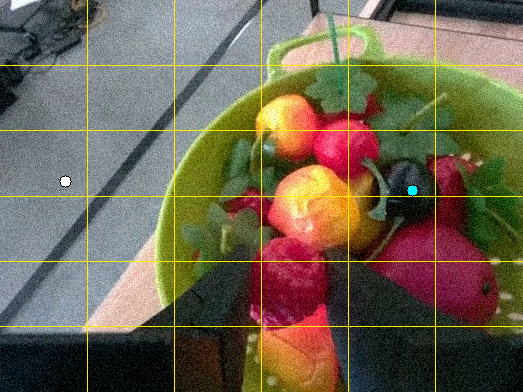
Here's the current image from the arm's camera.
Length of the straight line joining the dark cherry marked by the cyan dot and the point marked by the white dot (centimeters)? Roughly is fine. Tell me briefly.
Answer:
approx 182 centimetres
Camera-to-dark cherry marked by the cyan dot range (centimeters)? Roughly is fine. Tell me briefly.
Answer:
Depth: 13 centimetres.
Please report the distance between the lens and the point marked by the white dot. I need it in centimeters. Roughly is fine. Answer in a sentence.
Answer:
It's about 166 centimetres away.
